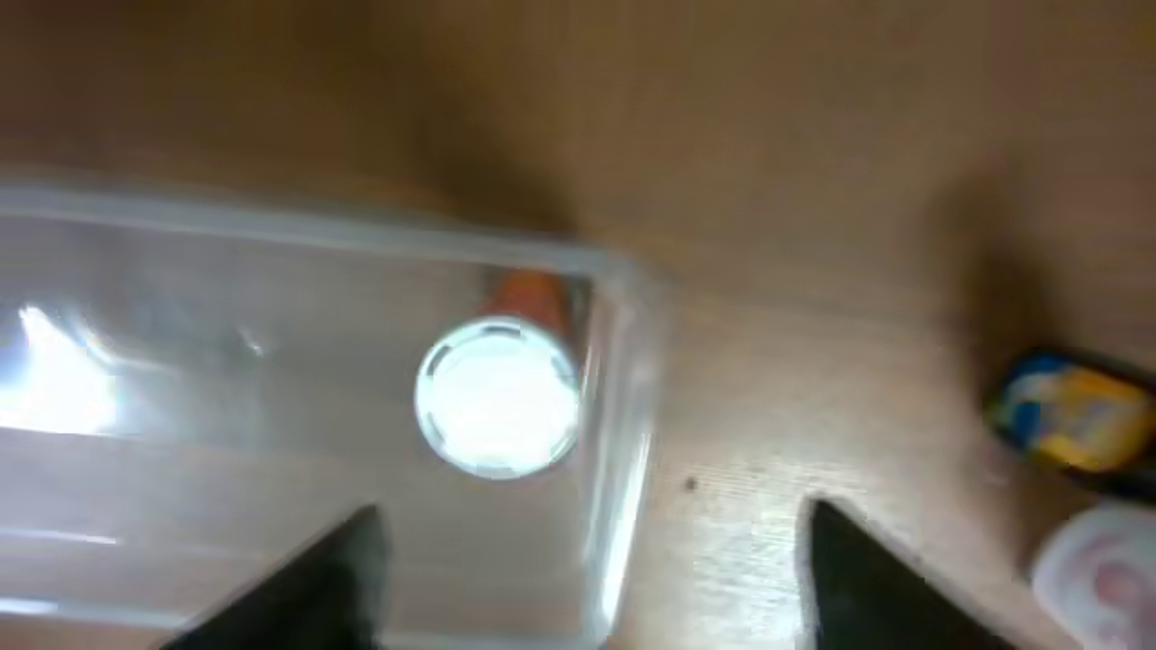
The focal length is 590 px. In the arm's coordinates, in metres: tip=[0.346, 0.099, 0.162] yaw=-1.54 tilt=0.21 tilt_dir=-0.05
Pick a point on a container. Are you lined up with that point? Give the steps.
Container: pixel (223, 327)
Going straight down, the gripper lands at: (570, 456)
Error right in the image ≈ -0.154 m
Error up in the image ≈ -0.006 m, after correcting for the viewing angle (in raw pixels, the point is above the landing spot)
Image right, in the arm's axes = (cos(yaw), sin(yaw)) = (cos(-1.54), sin(-1.54)) = (0.031, -1.000)
Image up, in the arm's axes = (-sin(yaw), cos(yaw)) = (1.000, 0.031)
Move = error right × image right + error up × image up = -0.154 × (0.031, -1.000) + (-0.006) × (1.000, 0.031) = (-0.011, 0.154) m
Goal = tip + move = (0.346, 0.099) + (-0.011, 0.154) = (0.335, 0.253) m
Distance to move = √((-0.011)² + 0.154²) = 0.154 m
Lined up (within 0.02 m)? 0.154 ≥ 0.02, so no
